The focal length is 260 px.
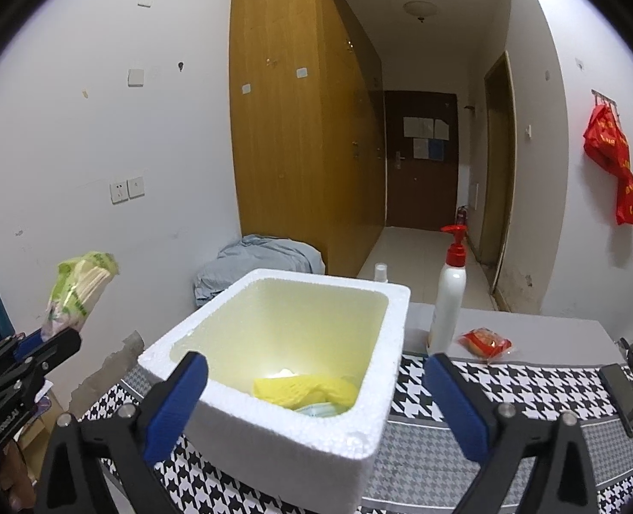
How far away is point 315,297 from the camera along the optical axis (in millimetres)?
261

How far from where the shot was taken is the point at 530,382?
10.24 inches

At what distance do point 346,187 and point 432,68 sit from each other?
2.798 m

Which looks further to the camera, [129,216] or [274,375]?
[129,216]

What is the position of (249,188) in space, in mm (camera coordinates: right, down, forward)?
(-411, -427, 1554)

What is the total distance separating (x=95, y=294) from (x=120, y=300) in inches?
40.33

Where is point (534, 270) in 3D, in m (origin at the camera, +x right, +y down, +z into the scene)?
(1.281, 0.049, 1.155)

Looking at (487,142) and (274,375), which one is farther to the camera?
(487,142)

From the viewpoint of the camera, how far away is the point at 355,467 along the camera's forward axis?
8.8 centimetres

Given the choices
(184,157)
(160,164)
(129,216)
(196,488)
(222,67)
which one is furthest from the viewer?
(222,67)

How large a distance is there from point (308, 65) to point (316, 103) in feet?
0.797

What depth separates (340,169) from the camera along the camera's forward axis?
1.620 m

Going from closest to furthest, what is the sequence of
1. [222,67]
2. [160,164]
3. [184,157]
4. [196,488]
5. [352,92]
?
1. [196,488]
2. [160,164]
3. [184,157]
4. [222,67]
5. [352,92]

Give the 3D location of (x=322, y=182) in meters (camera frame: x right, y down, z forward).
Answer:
(0.030, -0.400, 1.374)

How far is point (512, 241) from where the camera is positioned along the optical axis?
5.100ft

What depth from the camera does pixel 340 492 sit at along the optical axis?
0.103m

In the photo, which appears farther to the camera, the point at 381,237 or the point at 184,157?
the point at 381,237

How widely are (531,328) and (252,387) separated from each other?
507mm

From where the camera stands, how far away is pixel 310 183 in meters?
1.399

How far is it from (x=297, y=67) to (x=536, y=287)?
1.802 m

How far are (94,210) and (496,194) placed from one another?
3049 millimetres

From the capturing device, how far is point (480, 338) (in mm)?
349

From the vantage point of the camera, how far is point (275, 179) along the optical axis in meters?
1.467
